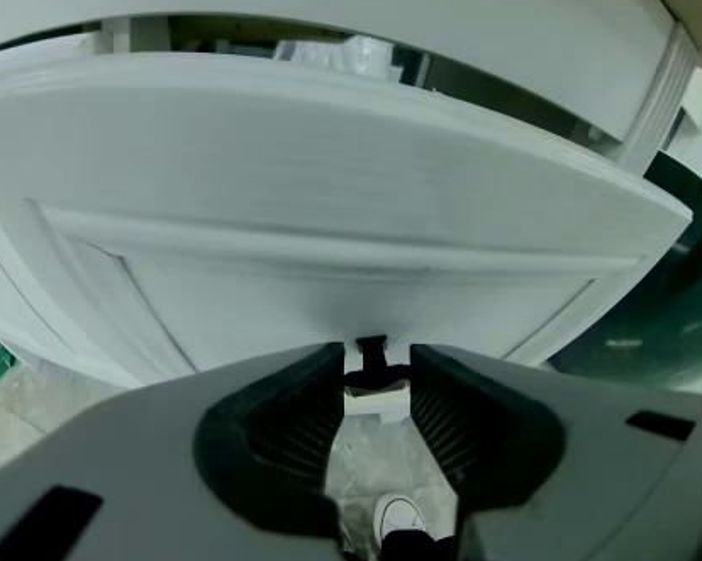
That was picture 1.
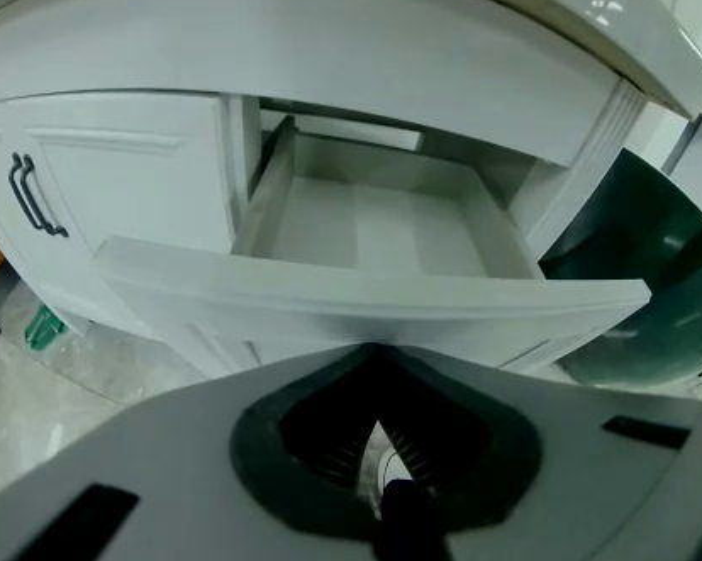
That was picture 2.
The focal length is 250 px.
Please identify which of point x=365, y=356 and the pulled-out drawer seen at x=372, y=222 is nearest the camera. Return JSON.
{"estimate": "point x=365, y=356"}
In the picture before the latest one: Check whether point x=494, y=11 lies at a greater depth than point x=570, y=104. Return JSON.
{"estimate": false}
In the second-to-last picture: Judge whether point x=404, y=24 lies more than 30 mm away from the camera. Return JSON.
{"estimate": true}
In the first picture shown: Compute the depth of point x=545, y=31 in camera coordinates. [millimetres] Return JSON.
{"estimate_mm": 55}
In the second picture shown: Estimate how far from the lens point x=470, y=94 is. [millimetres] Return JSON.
{"estimate_mm": 121}
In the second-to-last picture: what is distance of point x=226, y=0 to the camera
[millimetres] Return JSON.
{"estimate_mm": 52}
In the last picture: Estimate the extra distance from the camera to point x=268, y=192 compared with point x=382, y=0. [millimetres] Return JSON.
{"estimate_mm": 116}
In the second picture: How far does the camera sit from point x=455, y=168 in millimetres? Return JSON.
{"estimate_mm": 271}
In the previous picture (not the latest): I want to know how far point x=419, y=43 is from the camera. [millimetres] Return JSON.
{"estimate_mm": 66}
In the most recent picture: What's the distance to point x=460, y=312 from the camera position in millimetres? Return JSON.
{"estimate_mm": 96}
